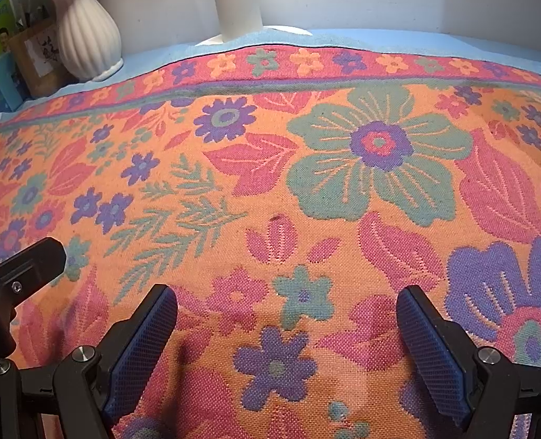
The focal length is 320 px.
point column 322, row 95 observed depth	23.2 centimetres
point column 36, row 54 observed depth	35.2 centimetres
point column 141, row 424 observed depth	10.6 centimetres
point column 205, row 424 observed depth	10.5 centimetres
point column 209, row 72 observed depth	25.8 centimetres
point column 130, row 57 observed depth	42.2 centimetres
